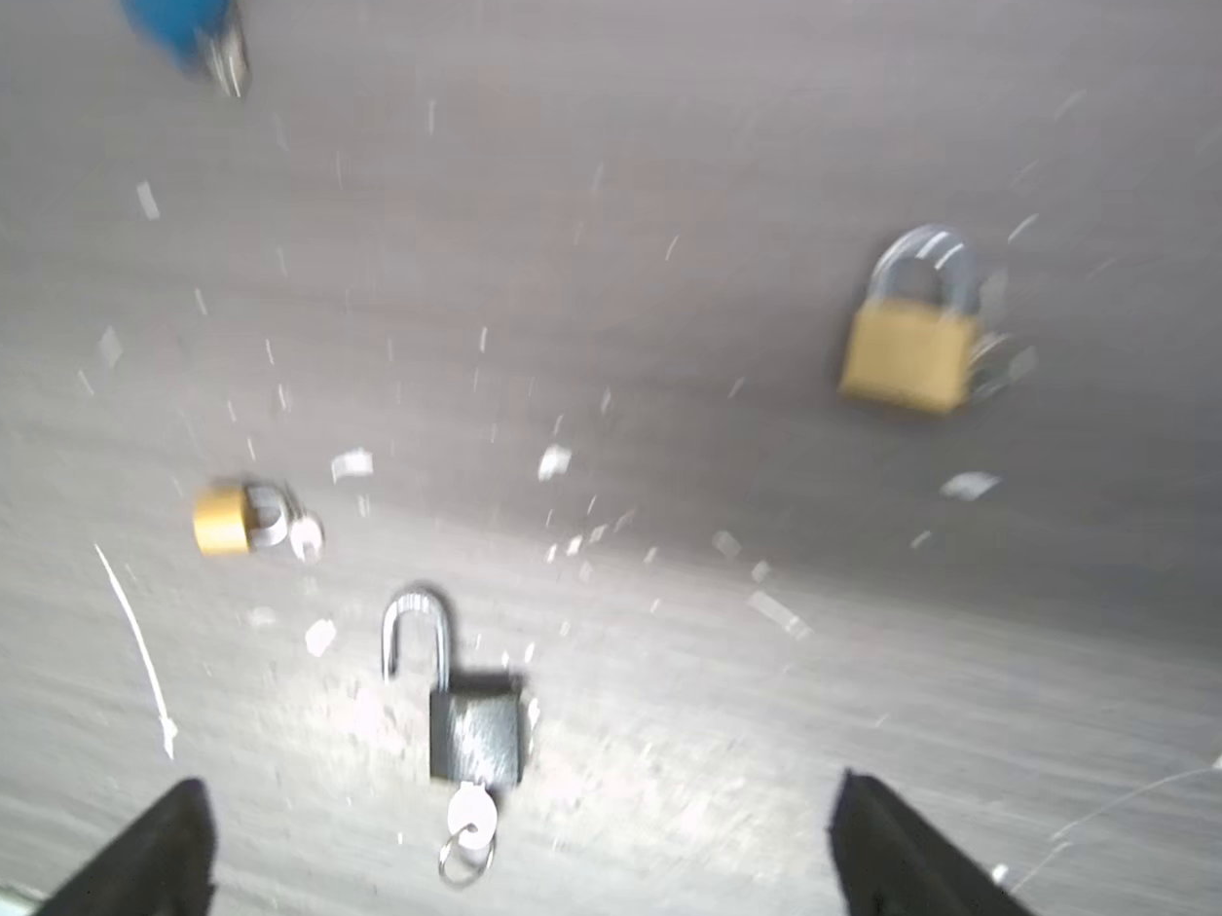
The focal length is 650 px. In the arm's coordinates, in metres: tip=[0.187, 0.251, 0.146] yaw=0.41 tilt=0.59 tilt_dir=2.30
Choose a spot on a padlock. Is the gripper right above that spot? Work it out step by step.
Padlock: pixel (477, 720)
Where the gripper would land: (605, 629)
Error right in the image ~ -0.045 m
Error up in the image ~ -0.030 m
Image right, in the arm's axes = (cos(yaw), sin(yaw)) = (cos(0.41), sin(0.41)) = (0.917, 0.399)
Image up, in the arm's axes = (-sin(yaw), cos(yaw)) = (-0.399, 0.917)
Move = error right * image right + error up * image up = -0.045 * (0.917, 0.399) + (-0.030) * (-0.399, 0.917) = (-0.029, -0.045) m
New position = tip + move = (0.187, 0.251) + (-0.029, -0.045) = (0.158, 0.206) m
Distance to move = sqrt((-0.029)**2 + (-0.045)**2) = 0.054 m
Lined up (within 0.02 m)? 0.054 >= 0.02, so no
